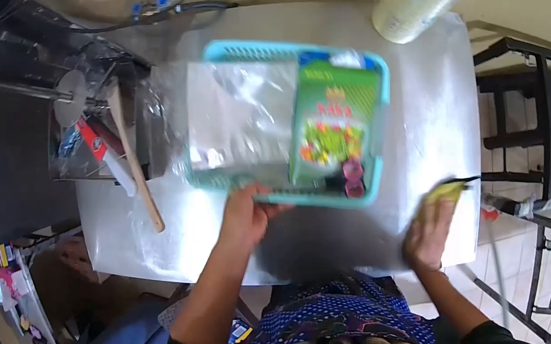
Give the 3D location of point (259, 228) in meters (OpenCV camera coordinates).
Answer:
(-0.024, 0.081, 0.403)

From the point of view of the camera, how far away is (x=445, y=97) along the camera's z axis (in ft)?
1.616

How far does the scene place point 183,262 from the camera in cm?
59.4

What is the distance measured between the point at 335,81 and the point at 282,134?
0.127m

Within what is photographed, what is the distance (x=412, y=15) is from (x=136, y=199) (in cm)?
65.6

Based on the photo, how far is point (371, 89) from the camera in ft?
1.236

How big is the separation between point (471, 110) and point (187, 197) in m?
0.644

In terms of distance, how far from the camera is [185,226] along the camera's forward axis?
0.584 m

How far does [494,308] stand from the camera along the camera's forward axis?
116.3cm

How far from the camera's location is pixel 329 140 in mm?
405

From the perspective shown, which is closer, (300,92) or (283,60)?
(300,92)

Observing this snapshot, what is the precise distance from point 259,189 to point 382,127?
270 mm

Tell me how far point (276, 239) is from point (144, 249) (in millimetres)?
545

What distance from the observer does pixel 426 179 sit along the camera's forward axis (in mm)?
505

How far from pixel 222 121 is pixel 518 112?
5.220 feet

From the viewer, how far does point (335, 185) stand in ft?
1.383

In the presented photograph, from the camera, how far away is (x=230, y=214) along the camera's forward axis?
1.283 ft

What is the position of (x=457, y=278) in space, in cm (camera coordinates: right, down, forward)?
(101.9, 64.2, 128.0)

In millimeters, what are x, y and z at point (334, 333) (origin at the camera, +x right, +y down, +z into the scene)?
(46, 143, 213)
